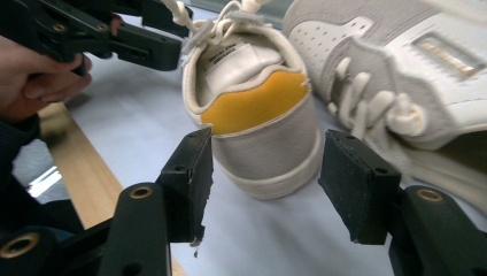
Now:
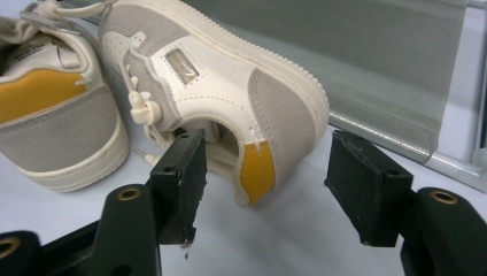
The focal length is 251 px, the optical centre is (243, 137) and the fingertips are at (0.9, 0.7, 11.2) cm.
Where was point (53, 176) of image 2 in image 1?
[264, 184]
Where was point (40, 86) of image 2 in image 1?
[279, 90]
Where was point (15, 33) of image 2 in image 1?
[216, 35]
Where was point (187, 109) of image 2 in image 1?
[472, 115]
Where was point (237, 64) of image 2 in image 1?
out of view
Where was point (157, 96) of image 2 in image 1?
[417, 96]
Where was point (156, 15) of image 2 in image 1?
out of view
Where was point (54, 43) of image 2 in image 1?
[245, 41]
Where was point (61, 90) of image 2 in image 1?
[293, 92]
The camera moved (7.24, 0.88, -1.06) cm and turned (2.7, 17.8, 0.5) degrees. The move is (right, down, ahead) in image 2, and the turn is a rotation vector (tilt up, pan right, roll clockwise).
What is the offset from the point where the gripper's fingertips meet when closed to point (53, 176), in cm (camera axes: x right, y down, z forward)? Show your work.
Match in image 1: (264, 184)
Lens distortion: small
With the camera's turn undone = (264, 184) rotated by (-2.7, -17.8, -0.5) degrees = (185, 198)
Shift in x = 185 - 53 = 132 px
Pixels from centre = 185 - 243 = -58 px
Depth = (focal length * move right - pixels from centre * move ahead) / shift = (251 * 7.24 - (-58) * (-1.06)) / 132 = (1817.24 - 61.48) / 132 = 1755.76 / 132 = 13.3 cm
Right of the camera = (x - centre x) * depth / focal length = (53 - 243) * 13.3 / 251 = -10.1 cm
Down from the camera = (y - centre y) * depth / focal length = (176 - 137) * 13.3 / 251 = 2.1 cm
Offset = (right, down, depth) - fingertips = (-10.1, 2.1, 13.3) - (0.9, 0.7, 11.2) = (-11.0, 1.4, 2.1) cm
Between the fingers? no
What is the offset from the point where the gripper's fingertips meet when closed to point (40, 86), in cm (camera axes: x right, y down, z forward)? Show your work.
Match in image 1: (279, 90)
Lens distortion: small
With the camera's turn undone = (279, 90) rotated by (-2.7, -17.8, -0.5) degrees = (200, 102)
Shift in x = 200 - 40 = 160 px
Pixels from centre = 200 - 243 = -43 px
Depth = (focal length * move right - pixels from centre * move ahead) / shift = (251 * 7.24 - (-43) * (-1.06)) / 160 = (1817.24 - 45.58) / 160 = 1771.66 / 160 = 11.1 cm
Right of the camera = (x - centre x) * depth / focal length = (40 - 243) * 11.1 / 251 = -9.0 cm
Down from the camera = (y - centre y) * depth / focal length = (86 - 137) * 11.1 / 251 = -2.3 cm
Offset = (right, down, depth) - fingertips = (-9.0, -2.3, 11.1) - (0.9, 0.7, 11.2) = (-9.9, -3.0, -0.1) cm
Between the fingers? no
